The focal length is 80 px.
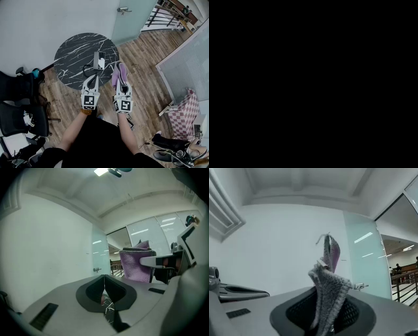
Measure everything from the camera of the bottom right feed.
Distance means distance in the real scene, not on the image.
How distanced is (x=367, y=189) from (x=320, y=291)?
272.7 centimetres

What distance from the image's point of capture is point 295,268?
112.0cm

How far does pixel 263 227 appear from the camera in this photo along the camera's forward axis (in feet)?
4.071

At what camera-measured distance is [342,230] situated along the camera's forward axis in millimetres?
1370

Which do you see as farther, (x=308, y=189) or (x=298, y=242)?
(x=308, y=189)

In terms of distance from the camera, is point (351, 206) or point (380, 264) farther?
point (351, 206)

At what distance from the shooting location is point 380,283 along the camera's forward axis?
1.079 m

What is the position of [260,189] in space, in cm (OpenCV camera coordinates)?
(-153.4, -171.0, 169.1)

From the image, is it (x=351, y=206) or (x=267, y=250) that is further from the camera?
(x=351, y=206)

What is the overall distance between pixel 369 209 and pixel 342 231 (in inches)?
46.67

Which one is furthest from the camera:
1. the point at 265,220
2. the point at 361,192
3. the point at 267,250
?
the point at 361,192

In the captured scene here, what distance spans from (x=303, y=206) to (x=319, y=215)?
38.5 cm

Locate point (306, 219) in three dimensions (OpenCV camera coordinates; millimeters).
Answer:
(-135, -568, 1362)

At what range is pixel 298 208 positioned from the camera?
1418 millimetres

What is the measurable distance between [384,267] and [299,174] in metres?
2.716

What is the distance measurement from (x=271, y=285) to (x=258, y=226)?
3.249ft

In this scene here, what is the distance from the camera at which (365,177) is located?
1425mm

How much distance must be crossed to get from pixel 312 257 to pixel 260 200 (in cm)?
187.9

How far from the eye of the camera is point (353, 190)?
1815mm

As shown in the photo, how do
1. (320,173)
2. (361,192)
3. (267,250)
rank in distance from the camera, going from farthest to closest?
1. (361,192)
2. (320,173)
3. (267,250)

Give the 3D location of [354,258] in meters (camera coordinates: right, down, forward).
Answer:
(0.675, 0.107, 1.214)

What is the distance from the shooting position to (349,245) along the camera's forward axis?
1276mm

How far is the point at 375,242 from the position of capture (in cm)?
131.6
